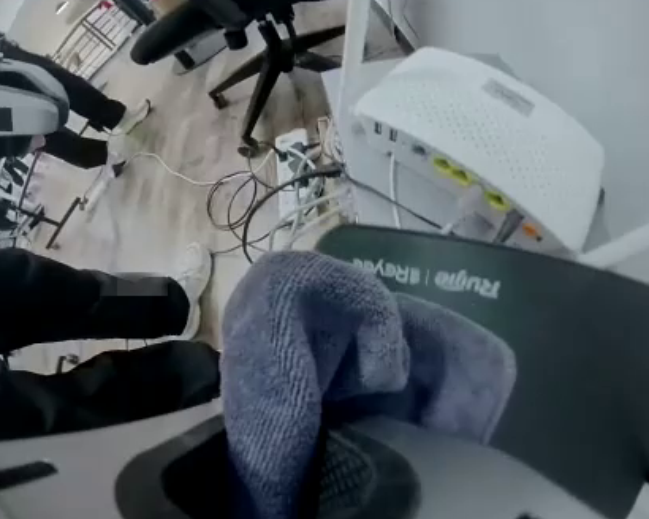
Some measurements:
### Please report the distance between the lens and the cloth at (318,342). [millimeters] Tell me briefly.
Around 74 mm.

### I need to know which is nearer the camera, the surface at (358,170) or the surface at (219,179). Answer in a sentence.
The surface at (358,170) is nearer the lens.

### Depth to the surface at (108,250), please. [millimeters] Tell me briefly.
Roughly 795 mm from the viewpoint.

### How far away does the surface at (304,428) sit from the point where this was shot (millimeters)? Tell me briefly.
59 mm.

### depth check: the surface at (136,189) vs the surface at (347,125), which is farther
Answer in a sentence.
The surface at (136,189) is the more distant one.

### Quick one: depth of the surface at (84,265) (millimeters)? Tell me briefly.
About 811 mm.

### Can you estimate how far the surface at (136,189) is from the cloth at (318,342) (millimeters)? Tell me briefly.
About 1203 mm, straight-line.

